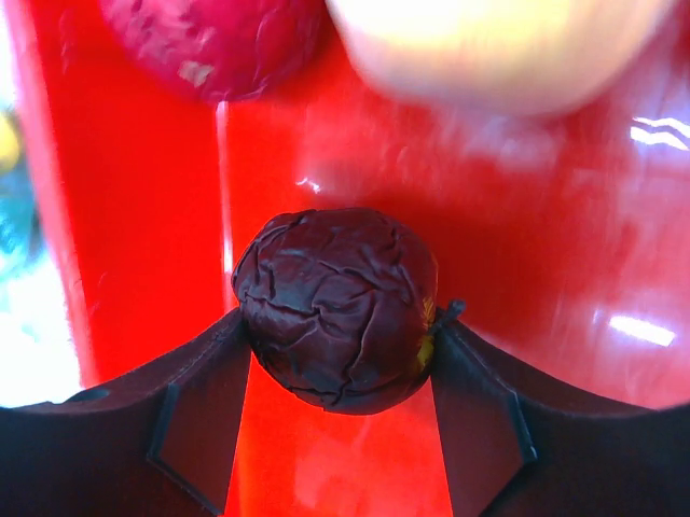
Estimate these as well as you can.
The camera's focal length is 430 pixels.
Q1. Tell me if the dark red ball at <334, 285> is wider than 7.9 centimetres. Answer yes or no.
A1. no

Q2. What distance separates the dark red ball at <334, 285> from the camera?
A2. 10.9 centimetres

